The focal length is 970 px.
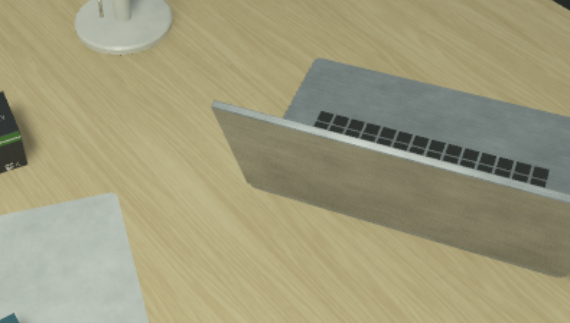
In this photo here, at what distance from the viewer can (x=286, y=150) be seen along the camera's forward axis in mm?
949

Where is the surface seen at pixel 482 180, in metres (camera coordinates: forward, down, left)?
(0.850, 0.016, -0.166)

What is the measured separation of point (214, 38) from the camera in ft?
4.240

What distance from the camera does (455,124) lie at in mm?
1167

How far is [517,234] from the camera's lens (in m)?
0.950

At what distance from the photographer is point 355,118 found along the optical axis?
117.1cm

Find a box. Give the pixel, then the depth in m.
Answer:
[0, 133], 1.077 m

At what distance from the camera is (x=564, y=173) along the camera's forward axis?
1116 millimetres

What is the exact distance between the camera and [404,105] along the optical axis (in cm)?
118.8

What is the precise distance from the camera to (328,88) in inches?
47.54

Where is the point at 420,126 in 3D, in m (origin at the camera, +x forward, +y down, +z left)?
(1.164, -0.042, -0.157)

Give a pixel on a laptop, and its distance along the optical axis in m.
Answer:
(423,182), 0.903 m
